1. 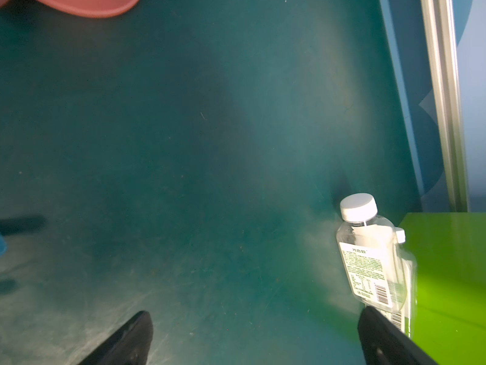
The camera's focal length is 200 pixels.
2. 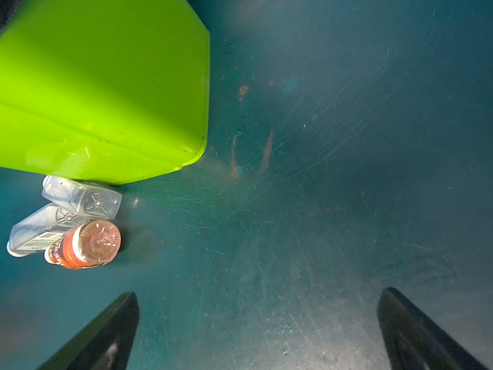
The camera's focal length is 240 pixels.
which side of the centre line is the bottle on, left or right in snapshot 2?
left
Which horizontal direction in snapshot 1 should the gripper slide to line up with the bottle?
right
